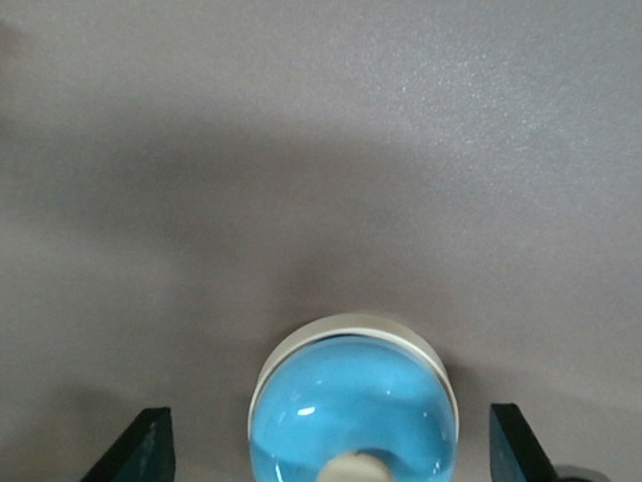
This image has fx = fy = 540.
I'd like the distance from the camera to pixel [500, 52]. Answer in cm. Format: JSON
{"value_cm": 15.1}
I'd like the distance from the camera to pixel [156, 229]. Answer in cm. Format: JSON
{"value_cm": 16.7}
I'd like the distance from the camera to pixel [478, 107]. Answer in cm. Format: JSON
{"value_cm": 15.4}
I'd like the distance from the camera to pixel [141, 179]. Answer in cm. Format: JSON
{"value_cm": 16.4}
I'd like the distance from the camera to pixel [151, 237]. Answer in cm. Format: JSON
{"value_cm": 16.7}
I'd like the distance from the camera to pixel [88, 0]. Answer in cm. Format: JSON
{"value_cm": 15.5}
